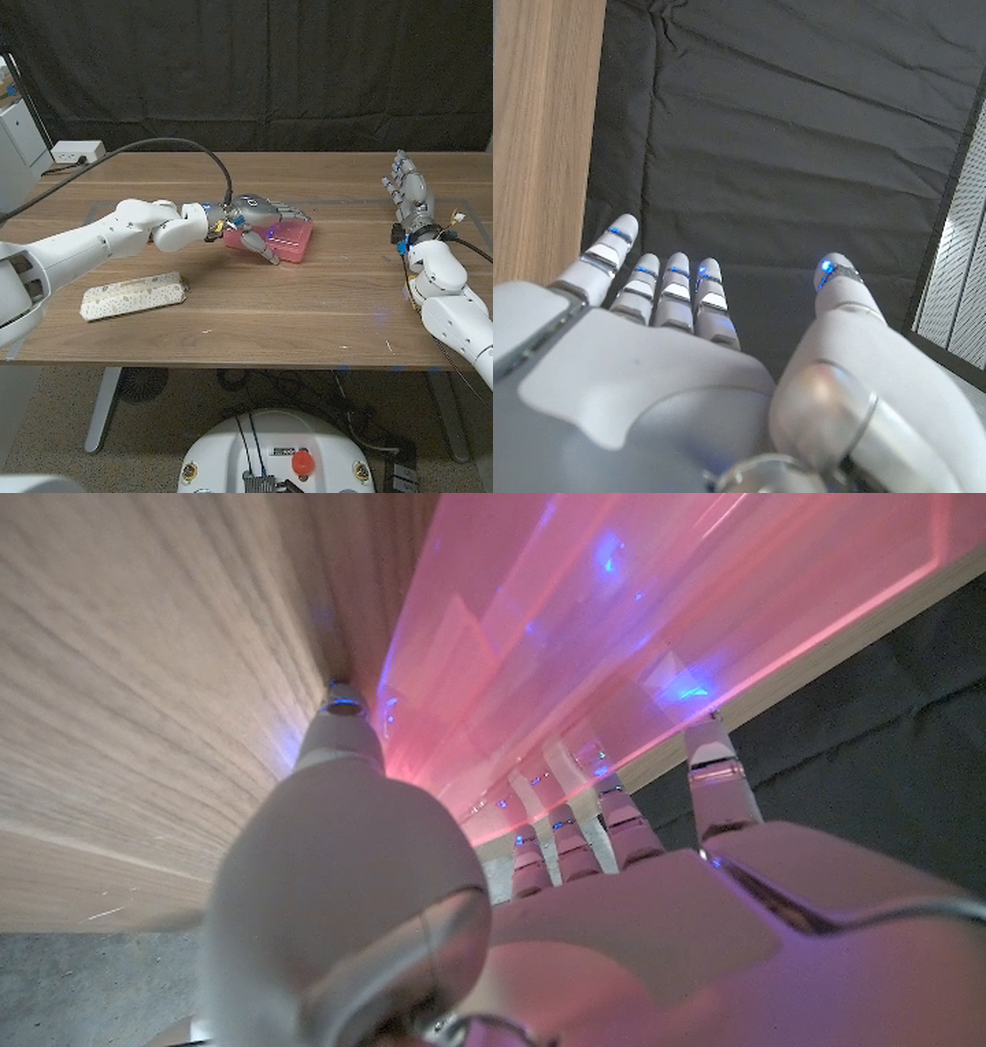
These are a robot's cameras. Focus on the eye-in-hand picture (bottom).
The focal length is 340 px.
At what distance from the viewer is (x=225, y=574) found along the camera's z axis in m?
0.069

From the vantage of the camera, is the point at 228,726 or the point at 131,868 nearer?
the point at 228,726

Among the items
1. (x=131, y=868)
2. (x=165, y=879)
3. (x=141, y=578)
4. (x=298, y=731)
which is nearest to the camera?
(x=141, y=578)

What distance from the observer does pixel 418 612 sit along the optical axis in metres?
0.087

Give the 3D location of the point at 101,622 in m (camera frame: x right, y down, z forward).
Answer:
(-0.080, -0.031, 0.070)

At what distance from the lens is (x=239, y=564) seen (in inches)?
2.68

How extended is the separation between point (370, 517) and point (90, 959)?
3.309ft

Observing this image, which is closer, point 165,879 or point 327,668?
point 327,668

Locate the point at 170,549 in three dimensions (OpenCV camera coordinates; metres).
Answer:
(-0.059, -0.040, 0.062)

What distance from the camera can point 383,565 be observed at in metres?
0.077

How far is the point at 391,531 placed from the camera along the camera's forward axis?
2.81 inches

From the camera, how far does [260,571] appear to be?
70 millimetres

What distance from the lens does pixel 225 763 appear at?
12.0 centimetres

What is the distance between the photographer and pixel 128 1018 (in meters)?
0.632

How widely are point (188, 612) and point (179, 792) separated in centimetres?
8.3

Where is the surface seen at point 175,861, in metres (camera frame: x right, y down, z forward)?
(-0.165, 0.035, 0.176)

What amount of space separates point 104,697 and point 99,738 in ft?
0.063

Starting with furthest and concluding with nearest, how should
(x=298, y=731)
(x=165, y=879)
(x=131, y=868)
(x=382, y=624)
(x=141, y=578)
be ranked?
(x=165, y=879)
(x=131, y=868)
(x=298, y=731)
(x=382, y=624)
(x=141, y=578)

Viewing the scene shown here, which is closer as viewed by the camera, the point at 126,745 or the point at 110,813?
the point at 126,745

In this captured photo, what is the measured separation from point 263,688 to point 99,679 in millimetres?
32

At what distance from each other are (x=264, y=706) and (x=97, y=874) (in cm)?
14.7

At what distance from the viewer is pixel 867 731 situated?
45.5cm

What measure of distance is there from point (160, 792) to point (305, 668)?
8.0 cm
